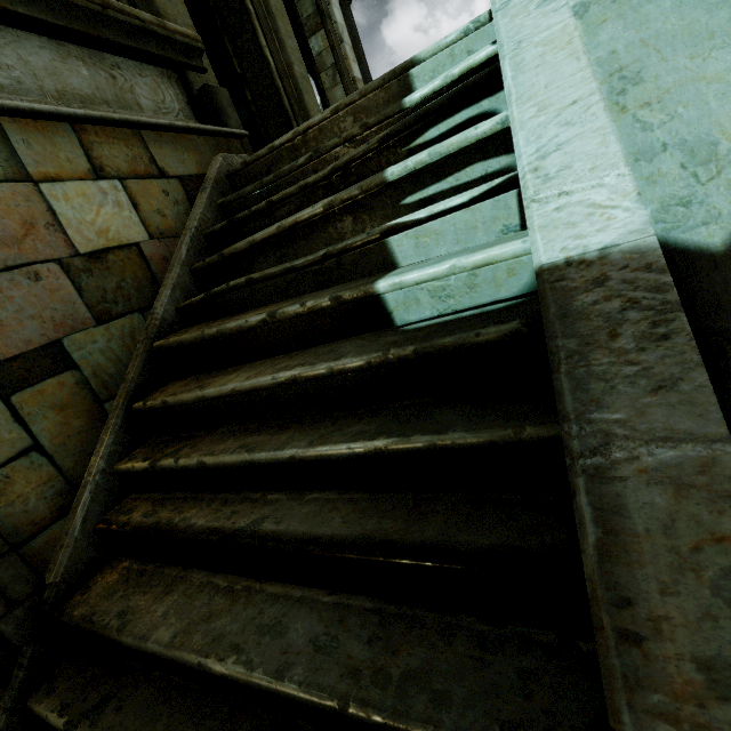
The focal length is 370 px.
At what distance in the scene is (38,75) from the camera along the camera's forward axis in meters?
2.43

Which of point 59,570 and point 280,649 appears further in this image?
point 59,570

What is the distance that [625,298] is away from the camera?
101 cm

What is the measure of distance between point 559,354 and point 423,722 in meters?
1.02

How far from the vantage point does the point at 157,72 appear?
325cm

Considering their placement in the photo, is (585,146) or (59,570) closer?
(585,146)

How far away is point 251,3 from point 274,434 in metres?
6.36

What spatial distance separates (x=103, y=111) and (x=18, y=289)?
1.60 metres

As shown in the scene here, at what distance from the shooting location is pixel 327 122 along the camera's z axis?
2807 millimetres

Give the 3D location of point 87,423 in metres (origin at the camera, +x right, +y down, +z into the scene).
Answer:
(-1.66, 0.34, 2.18)

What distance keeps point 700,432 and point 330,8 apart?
10.2m

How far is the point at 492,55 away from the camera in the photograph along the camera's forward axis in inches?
80.7

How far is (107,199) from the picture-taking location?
2.50m

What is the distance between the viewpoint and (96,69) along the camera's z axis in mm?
2781

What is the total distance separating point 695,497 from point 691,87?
147 centimetres

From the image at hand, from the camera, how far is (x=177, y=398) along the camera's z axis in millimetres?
2092

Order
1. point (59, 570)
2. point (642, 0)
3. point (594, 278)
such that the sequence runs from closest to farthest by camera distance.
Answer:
point (594, 278) → point (642, 0) → point (59, 570)

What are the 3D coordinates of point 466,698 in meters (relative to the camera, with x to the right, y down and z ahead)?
(0.26, 0.85, 0.93)

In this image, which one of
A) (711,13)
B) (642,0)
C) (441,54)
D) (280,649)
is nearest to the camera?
(280,649)

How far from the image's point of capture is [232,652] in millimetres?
1276

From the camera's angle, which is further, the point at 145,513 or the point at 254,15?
the point at 254,15

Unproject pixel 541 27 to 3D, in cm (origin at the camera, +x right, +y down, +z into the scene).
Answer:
(82, -158, 171)

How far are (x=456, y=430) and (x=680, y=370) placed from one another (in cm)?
60
